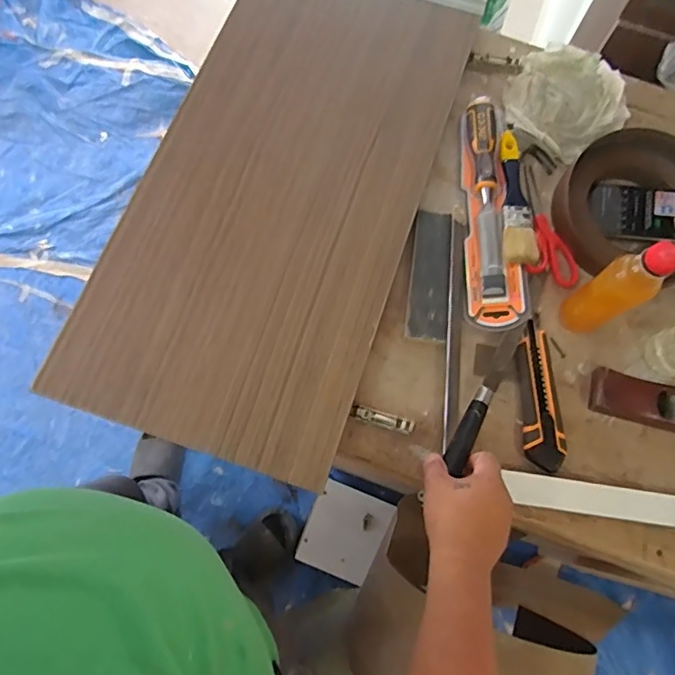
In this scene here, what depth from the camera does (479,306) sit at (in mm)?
634

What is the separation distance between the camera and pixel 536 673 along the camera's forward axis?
2.092ft

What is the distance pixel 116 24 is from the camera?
166.9 cm

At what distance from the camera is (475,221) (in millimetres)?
667

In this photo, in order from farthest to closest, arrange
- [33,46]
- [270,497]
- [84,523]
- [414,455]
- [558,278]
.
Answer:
1. [33,46]
2. [270,497]
3. [558,278]
4. [414,455]
5. [84,523]

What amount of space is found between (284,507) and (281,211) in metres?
0.858

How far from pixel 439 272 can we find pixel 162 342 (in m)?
0.345

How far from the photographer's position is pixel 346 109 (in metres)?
0.684

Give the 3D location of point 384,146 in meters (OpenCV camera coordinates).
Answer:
(0.061, -0.246, 0.674)

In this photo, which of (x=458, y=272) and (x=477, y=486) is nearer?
(x=477, y=486)

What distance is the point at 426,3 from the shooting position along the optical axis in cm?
76.1

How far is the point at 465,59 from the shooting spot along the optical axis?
735mm

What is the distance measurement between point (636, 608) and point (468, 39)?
4.315ft

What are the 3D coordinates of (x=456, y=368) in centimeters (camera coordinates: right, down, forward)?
(14.3, 3.8, 63.0)

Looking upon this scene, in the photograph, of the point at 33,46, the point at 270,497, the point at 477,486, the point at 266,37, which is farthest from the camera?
the point at 33,46

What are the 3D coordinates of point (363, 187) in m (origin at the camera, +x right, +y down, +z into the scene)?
(0.033, -0.190, 0.661)

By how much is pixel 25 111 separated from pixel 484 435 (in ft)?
5.385

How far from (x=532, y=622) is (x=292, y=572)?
50.1 centimetres

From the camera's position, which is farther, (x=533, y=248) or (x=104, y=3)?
(x=104, y=3)

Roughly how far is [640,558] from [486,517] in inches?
9.99

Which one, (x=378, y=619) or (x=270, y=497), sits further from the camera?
(x=270, y=497)

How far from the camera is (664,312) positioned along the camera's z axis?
2.220 feet

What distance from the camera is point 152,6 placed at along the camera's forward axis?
5.709ft
